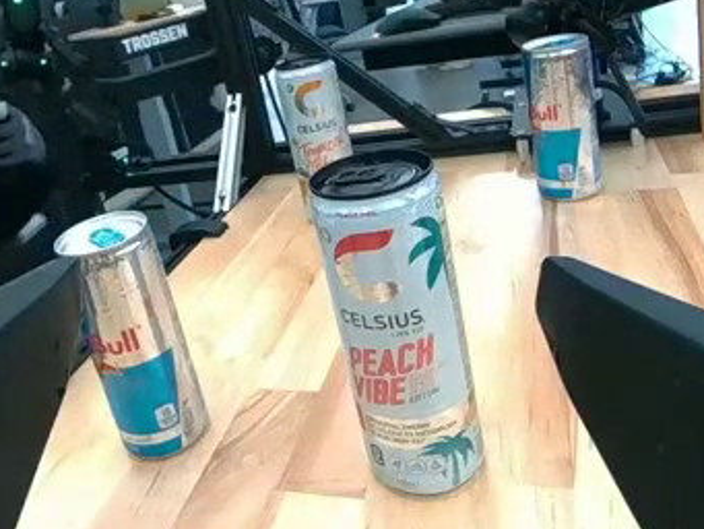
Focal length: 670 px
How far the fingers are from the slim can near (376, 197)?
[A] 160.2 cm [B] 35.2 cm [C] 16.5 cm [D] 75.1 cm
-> [C]
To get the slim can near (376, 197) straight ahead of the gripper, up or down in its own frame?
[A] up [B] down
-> [B]
